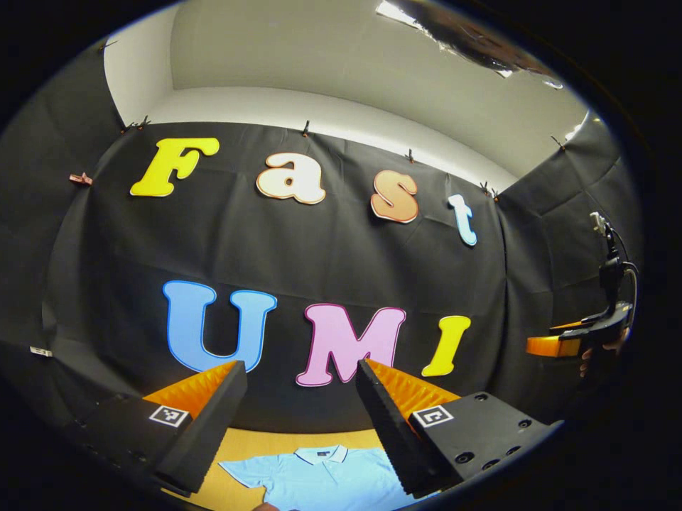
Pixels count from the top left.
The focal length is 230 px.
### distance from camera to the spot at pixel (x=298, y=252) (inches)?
26.0 inches

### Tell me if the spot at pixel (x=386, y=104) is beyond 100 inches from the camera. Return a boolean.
false

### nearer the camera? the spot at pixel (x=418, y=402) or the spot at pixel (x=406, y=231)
the spot at pixel (x=418, y=402)

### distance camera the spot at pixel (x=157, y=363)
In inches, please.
17.2 inches

